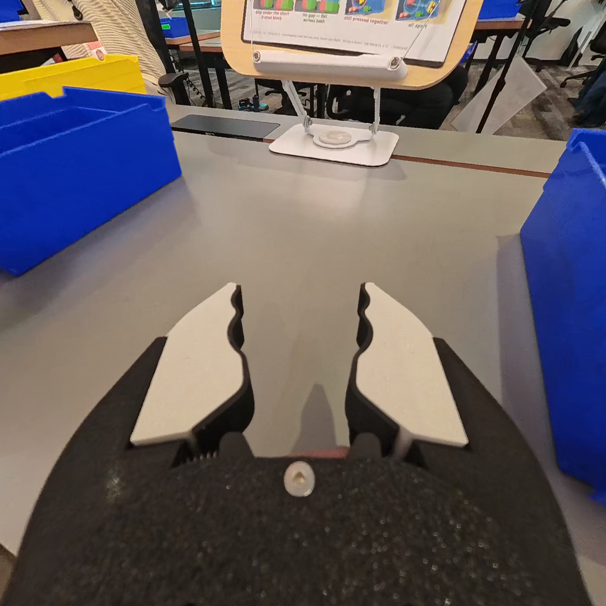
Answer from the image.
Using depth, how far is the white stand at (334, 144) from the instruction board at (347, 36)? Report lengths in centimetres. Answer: approx. 15.2 cm
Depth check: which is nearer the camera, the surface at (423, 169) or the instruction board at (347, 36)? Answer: the instruction board at (347, 36)
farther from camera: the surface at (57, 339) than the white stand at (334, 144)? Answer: nope
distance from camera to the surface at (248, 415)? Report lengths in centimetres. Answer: approx. 7.6 cm
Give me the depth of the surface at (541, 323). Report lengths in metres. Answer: approx. 0.209 m
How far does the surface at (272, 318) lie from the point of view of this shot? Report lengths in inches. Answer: approx. 9.2 in
